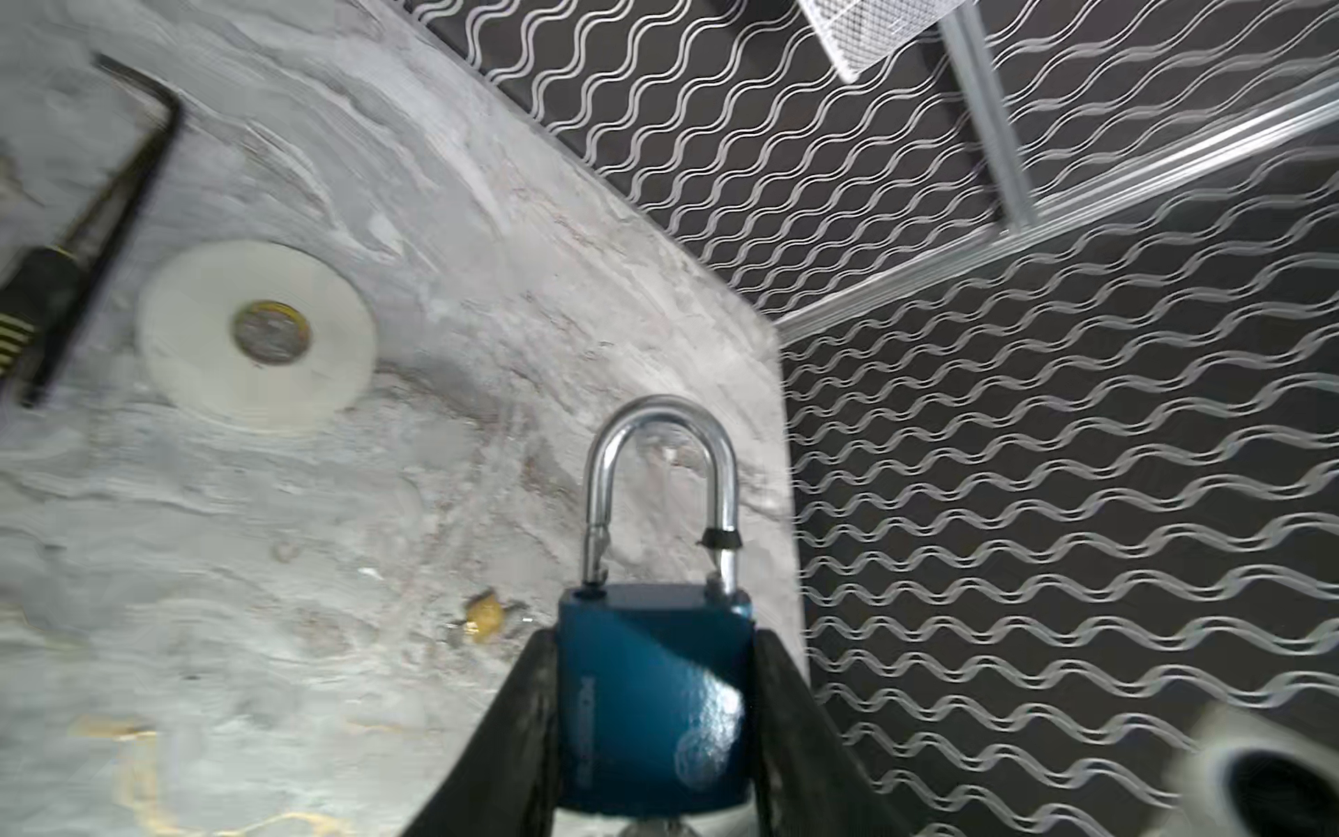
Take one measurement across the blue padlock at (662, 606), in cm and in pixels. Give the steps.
Physical span ≈ 3.6 cm
Edges: (559, 606), (750, 606)
Apparent span = 750 − 559 = 191 px
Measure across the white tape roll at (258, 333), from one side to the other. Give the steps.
Physical span ≈ 11.6 cm
Edges: (238, 426), (274, 244)
Apparent span = √((274 − 238)² + (426 − 244)²) = 186 px
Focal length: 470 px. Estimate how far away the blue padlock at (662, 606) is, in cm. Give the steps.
Distance = focal length × physical span ÷ apparent span = 470 × 3.6 ÷ 191 = 8.9 cm
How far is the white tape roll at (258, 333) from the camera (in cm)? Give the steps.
Distance = focal length × physical span ÷ apparent span = 470 × 11.6 ÷ 186 = 29.3 cm
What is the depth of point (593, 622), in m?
0.084
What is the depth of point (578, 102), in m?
0.567
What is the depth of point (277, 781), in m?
0.257
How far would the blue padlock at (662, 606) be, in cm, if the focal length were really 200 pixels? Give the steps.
Distance = focal length × physical span ÷ apparent span = 200 × 3.6 ÷ 191 = 3.8 cm
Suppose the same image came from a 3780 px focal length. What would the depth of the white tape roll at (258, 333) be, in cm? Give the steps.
Distance = focal length × physical span ÷ apparent span = 3780 × 11.6 ÷ 186 = 235.7 cm
